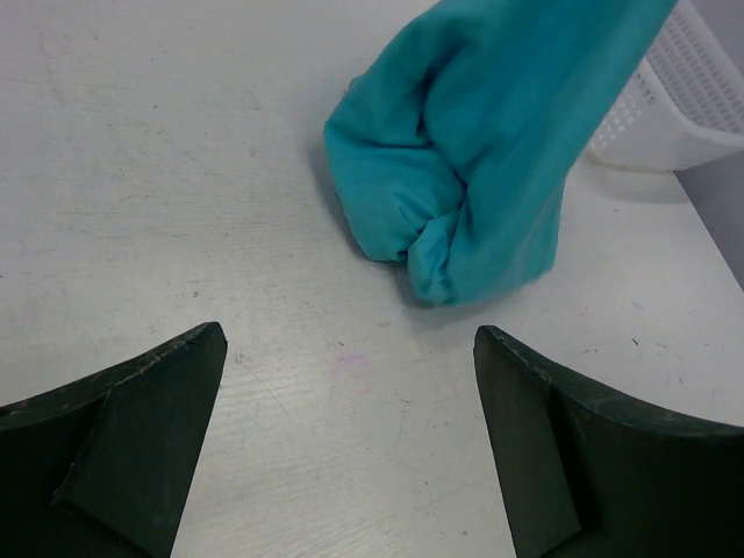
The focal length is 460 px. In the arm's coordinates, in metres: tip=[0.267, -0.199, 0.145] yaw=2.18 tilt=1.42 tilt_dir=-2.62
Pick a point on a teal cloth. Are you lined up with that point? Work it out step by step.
Teal cloth: pixel (458, 136)
Going straight down, the gripper lands at: (244, 416)
Offset right in the image ≈ 0.100 m
Offset up in the image ≈ 0.182 m
Image right, in the arm's axes = (cos(yaw), sin(yaw)) = (cos(2.18), sin(2.18)) = (-0.572, 0.820)
Image up, in the arm's axes = (-sin(yaw), cos(yaw)) = (-0.820, -0.572)
Move = offset right · image right + offset up · image up = 0.100 · (-0.572, 0.820) + 0.182 · (-0.820, -0.572) = (-0.206, -0.022) m
New position = tip + move = (0.267, -0.199) + (-0.206, -0.022) = (0.061, -0.221) m
Length of the move = √((-0.206)² + (-0.022)²) = 0.207 m
Lined up (within 0.02 m)? 0.207 ≥ 0.02, so no
